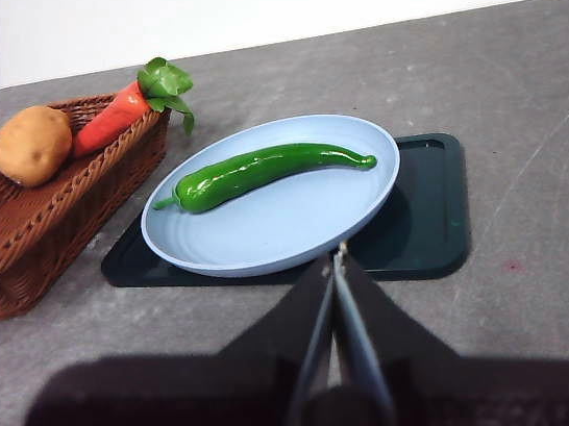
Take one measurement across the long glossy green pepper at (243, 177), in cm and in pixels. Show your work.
Actual size: about 14.6 cm
Edges: (171, 196), (349, 150)
Size in pixels = sqrt((349 - 171)^2 + (196 - 150)^2) = 184 px
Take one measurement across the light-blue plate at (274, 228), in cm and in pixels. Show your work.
Actual size: about 18.9 cm
Edges: (146, 242), (398, 152)
Size in pixels = sqrt((398 - 146)^2 + (242 - 152)^2) = 268 px
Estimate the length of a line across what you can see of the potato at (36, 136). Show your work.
Actual size: about 8.1 cm
Edges: (8, 177), (56, 109)
Size in pixels = sqrt((56 - 8)^2 + (177 - 109)^2) = 83 px
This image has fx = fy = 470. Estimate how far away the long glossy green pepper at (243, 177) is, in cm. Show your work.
Depth = focal length * actual size / size in pixels = 470 * 14.6 / 184 = 37.3 cm
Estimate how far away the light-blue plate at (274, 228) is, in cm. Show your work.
Depth = focal length * actual size / size in pixels = 470 * 18.9 / 268 = 33.1 cm
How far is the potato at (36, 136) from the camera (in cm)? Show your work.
Depth = focal length * actual size / size in pixels = 470 * 8.1 / 83 = 45.9 cm
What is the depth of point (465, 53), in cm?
55.6
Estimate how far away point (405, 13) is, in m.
0.705
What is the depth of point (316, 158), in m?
0.389
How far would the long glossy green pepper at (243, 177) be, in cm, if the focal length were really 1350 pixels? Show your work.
Depth = focal length * actual size / size in pixels = 1350 * 14.6 / 184 = 107.1 cm
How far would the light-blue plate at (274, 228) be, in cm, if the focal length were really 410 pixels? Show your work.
Depth = focal length * actual size / size in pixels = 410 * 18.9 / 268 = 28.9 cm
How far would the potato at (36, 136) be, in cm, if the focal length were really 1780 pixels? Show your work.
Depth = focal length * actual size / size in pixels = 1780 * 8.1 / 83 = 173.7 cm
